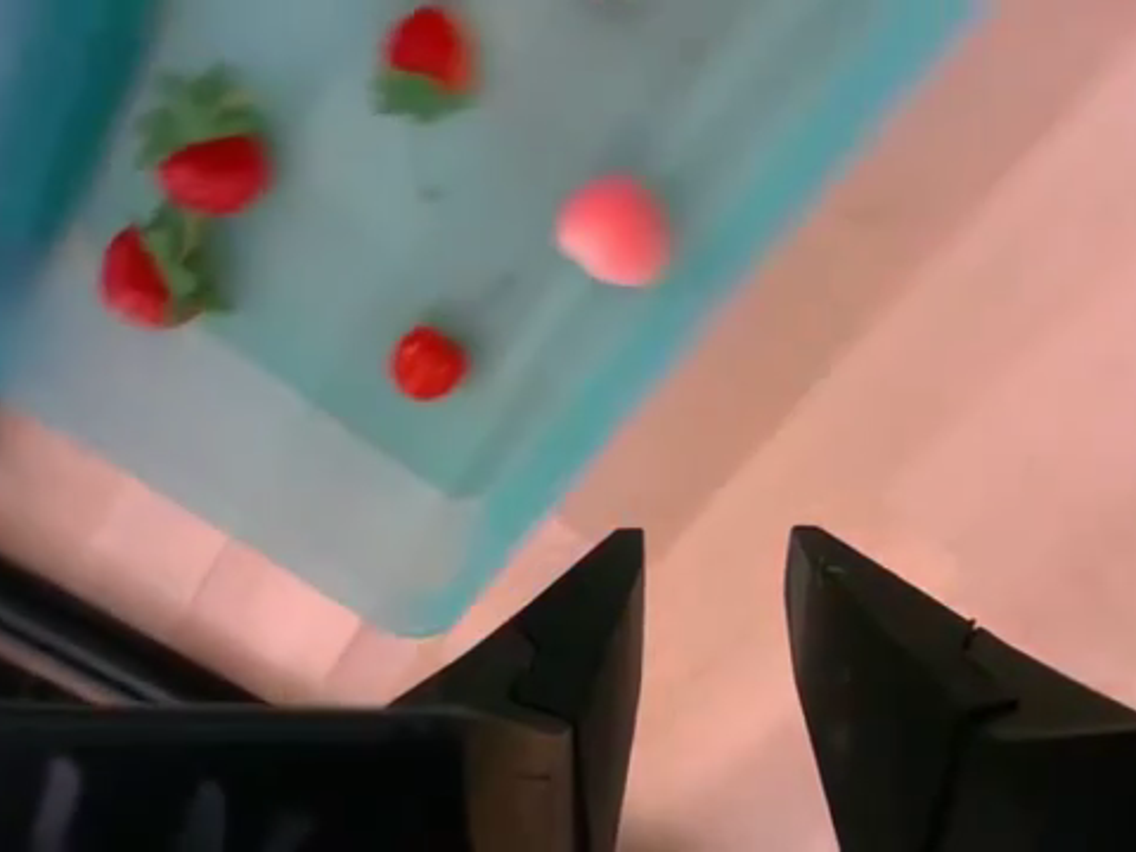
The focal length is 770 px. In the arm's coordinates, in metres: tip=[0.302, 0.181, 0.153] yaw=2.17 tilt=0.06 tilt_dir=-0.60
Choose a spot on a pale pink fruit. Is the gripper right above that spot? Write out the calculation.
Pale pink fruit: at (611, 221)
Spot straight below the gripper: (706, 318)
Error right in the image ~ -0.030 m
Error up in the image ~ 0.034 m
Image right, in the arm's axes = (cos(yaw), sin(yaw)) = (cos(2.17), sin(2.17)) = (-0.564, 0.826)
Image up, in the arm's axes = (-sin(yaw), cos(yaw)) = (-0.826, -0.564)
Move = error right * image right + error up * image up = -0.030 * (-0.564, 0.826) + 0.034 * (-0.826, -0.564) = (-0.011, -0.044) m
New position = tip + move = (0.302, 0.181) + (-0.011, -0.044) = (0.291, 0.137) m
Distance to move = sqrt((-0.011)**2 + (-0.044)**2) = 0.045 m
Lined up (within 0.02 m)? 0.045 >= 0.02, so no
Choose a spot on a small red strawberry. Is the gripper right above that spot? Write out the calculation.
Small red strawberry: at (155, 282)
Spot straight below the gripper: (706, 318)
Error right in the image ~ -0.176 m
Error up in the image ~ 0.016 m
Image right, in the arm's axes = (cos(yaw), sin(yaw)) = (cos(2.17), sin(2.17)) = (-0.564, 0.826)
Image up, in the arm's axes = (-sin(yaw), cos(yaw)) = (-0.826, -0.564)
Move = error right * image right + error up * image up = -0.176 * (-0.564, 0.826) + 0.016 * (-0.826, -0.564) = (0.086, -0.154) m
New position = tip + move = (0.302, 0.181) + (0.086, -0.154) = (0.388, 0.027) m
Distance to move = sqrt(0.086**2 + (-0.154)**2) = 0.176 m
Lined up (within 0.02 m)? 0.176 >= 0.02, so no
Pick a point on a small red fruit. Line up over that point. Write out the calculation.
Small red fruit: at (429, 365)
Spot straight below the gripper: (706, 318)
Error right in the image ~ -0.092 m
Error up in the image ~ -0.014 m
Image right, in the arm's axes = (cos(yaw), sin(yaw)) = (cos(2.17), sin(2.17)) = (-0.564, 0.826)
Image up, in the arm's axes = (-sin(yaw), cos(yaw)) = (-0.826, -0.564)
Move = error right * image right + error up * image up = -0.092 * (-0.564, 0.826) + (-0.014) * (-0.826, -0.564) = (0.063, -0.068) m
New position = tip + move = (0.302, 0.181) + (0.063, -0.068) = (0.365, 0.113) m
Distance to move = sqrt(0.063**2 + (-0.068)**2) = 0.093 m
Already lined up (within 0.02 m)? 0.093 >= 0.02, so no
